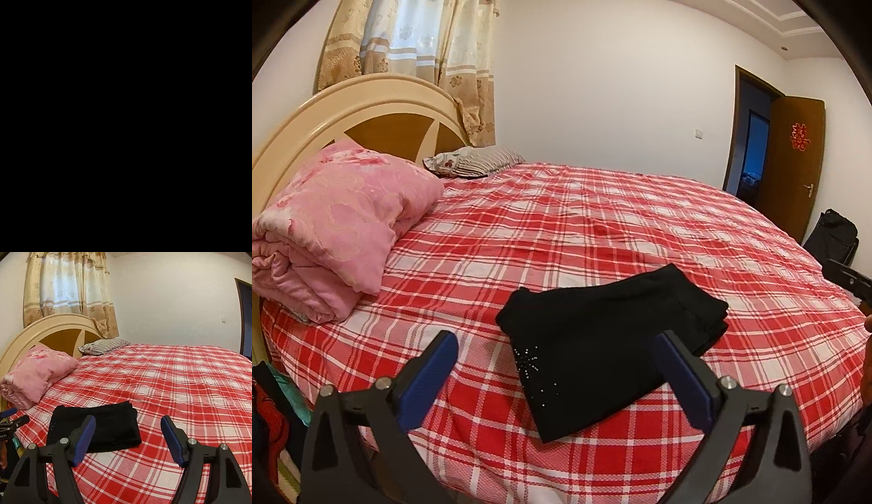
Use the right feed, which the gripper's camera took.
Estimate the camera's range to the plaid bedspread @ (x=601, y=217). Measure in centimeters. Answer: About 63.4 centimeters
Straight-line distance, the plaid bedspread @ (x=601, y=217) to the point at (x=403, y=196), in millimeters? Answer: About 497 millimeters
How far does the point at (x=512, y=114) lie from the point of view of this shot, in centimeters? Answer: About 189.5 centimeters
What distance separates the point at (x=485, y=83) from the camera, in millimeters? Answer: About 1251 millimeters
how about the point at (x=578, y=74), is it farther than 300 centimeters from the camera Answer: No
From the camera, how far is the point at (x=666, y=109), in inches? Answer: About 70.4 inches
